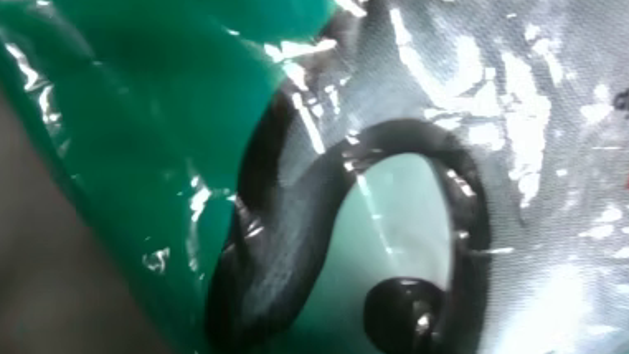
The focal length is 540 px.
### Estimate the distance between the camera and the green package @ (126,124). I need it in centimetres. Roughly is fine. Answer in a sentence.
The green package @ (126,124) is at a depth of 8 cm.

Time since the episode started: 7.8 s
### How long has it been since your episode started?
It has been 7.8 seconds since the episode started.

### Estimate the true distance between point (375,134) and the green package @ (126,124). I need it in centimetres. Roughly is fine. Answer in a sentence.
The actual distance between point (375,134) and the green package @ (126,124) is close to 4 cm.

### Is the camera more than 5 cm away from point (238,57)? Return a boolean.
True

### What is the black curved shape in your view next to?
It is next to the shiny green area of the plastic packaging.

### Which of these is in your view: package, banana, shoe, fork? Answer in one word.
Package

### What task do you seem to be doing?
Handling a plastic package

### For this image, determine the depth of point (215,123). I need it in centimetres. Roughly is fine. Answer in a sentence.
As far as I can tell, point (215,123) is 8 cm from the camera.

